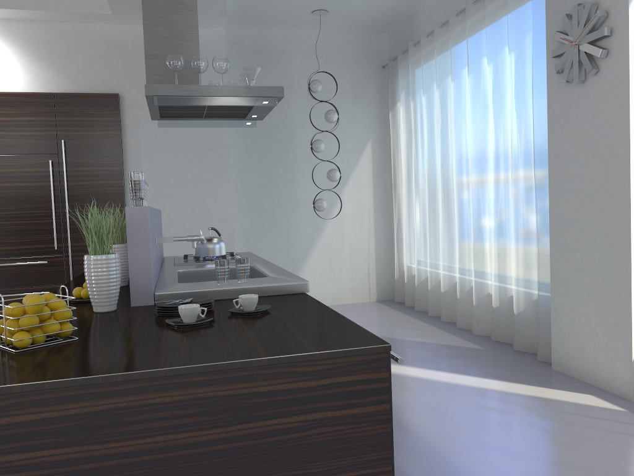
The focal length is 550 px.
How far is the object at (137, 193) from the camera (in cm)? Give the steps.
Opposite edges: (138, 180), (138, 206)
Real size ≈ 11.9 cm
Size in the image = 206 - 180 = 26 px
Depth = focal length · real size / size in the image = 550 · 11.9 / 26 = 251.7 cm
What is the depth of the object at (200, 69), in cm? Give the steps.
Opposite edges: (195, 56), (200, 85)
Real size ≈ 19.9 cm
Size in the image = √((200 - 195)² + (85 - 56)²) = 29 px
Depth = focal length · real size / size in the image = 550 · 19.9 / 29 = 377.4 cm
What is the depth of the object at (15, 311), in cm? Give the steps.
Opposite edges: (5, 311), (25, 311)
Real size ≈ 6.6 cm
Size in the image = 25 - 5 = 20 px
Depth = focal length · real size / size in the image = 550 · 6.6 / 20 = 181.5 cm
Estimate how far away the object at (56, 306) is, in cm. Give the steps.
Opposite edges: (48, 307), (65, 301)
Real size ≈ 5.9 cm
Size in the image = √((65 - 48)² + (307 - 301)²) = 18 px
Depth = focal length · real size / size in the image = 550 · 5.9 / 18 = 180.3 cm
